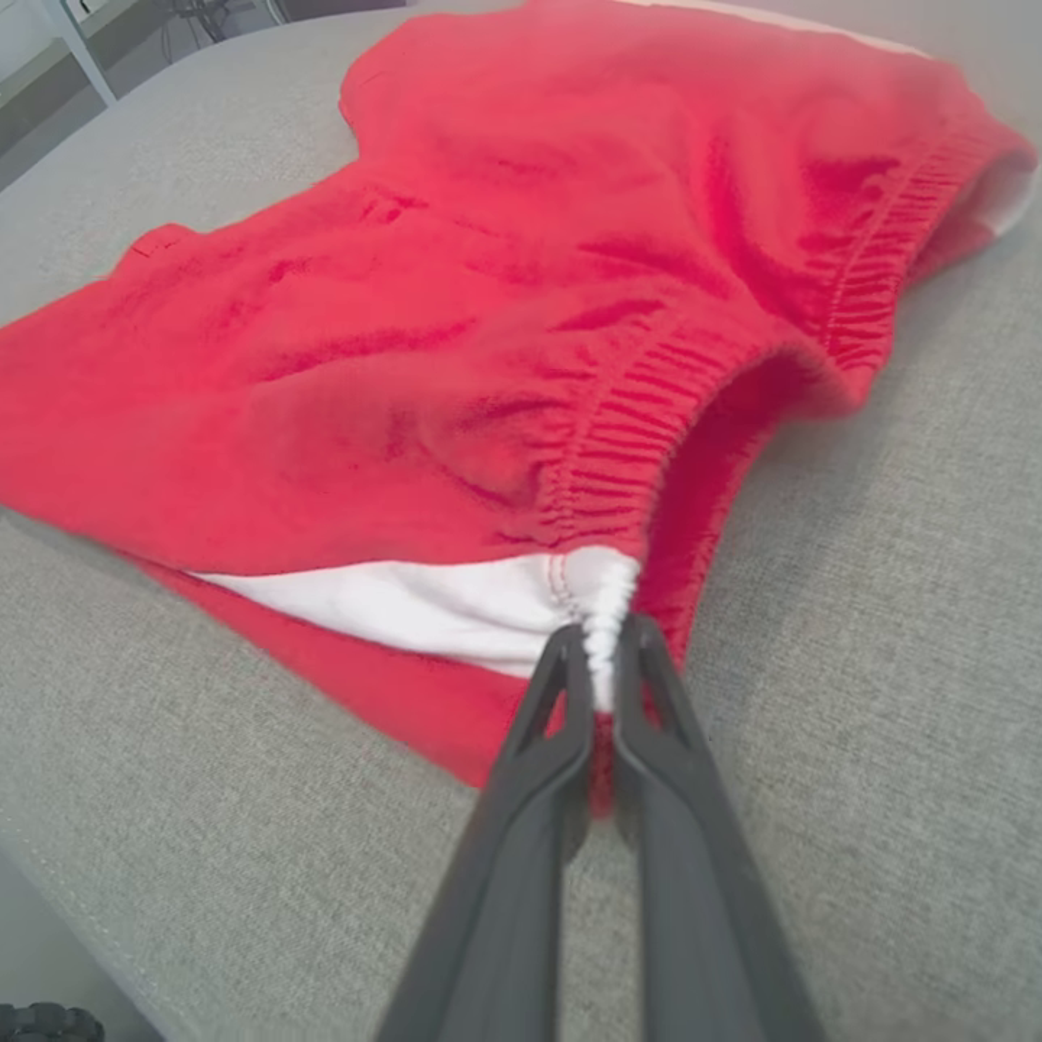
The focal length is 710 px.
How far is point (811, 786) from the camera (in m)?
0.13
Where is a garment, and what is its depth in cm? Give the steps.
Location: (602, 255)
Endpoints: (183, 594), (933, 61)
Span in the image = √((933 − 183)² + (594 − 61)²) = 920 px
Physical span ≈ 25.2 cm
Distance from the camera = focal length × physical span ÷ span in the image = 710 × 25.2 ÷ 920 = 19.4 cm
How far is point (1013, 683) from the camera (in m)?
0.13
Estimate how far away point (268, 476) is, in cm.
18.3
